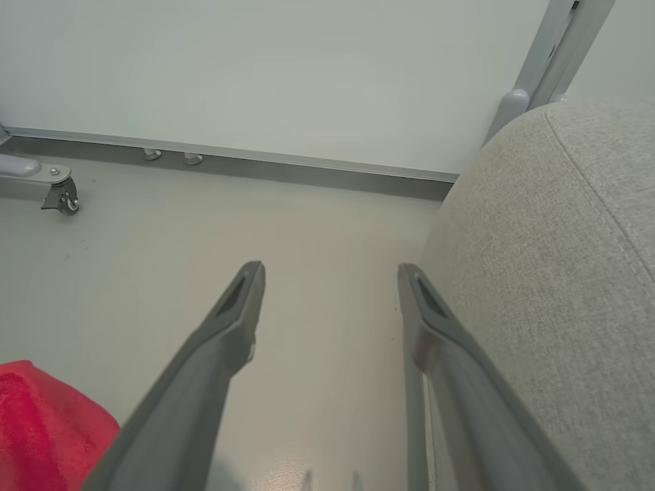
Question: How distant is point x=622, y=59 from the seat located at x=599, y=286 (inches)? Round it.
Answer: ~20 inches.

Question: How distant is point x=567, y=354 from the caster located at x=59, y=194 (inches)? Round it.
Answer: ~30 inches.

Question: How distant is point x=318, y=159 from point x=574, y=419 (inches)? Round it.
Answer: ~23 inches.

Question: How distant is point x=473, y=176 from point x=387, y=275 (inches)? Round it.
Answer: ~11 inches.

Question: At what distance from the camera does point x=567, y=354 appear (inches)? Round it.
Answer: ~6 inches.

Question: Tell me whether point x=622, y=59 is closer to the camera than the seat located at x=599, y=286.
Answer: No.

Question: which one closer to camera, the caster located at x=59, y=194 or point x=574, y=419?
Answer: Point x=574, y=419.

